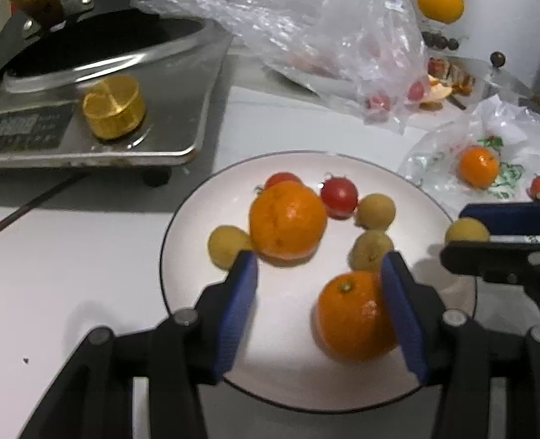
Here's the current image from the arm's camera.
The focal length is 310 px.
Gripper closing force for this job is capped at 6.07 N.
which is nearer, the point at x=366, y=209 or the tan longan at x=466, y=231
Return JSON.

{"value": "tan longan at x=466, y=231"}

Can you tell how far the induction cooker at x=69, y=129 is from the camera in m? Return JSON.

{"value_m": 0.171}

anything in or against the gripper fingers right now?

Maybe touching an orange fruit at the right finger

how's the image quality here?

Well lit but somewhat soft, low resolution

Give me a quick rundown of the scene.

A dark-rimmed white plate with orange citrus, small red fruits and small tan round fruits sits on a white surface, with black gripper fingers reaching over it. A metal appliance with a gold knob is at upper left. Clear plastic bags and more fruit are toward the back and right.

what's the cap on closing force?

6.07 N

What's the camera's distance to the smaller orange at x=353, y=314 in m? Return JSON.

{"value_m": 0.118}

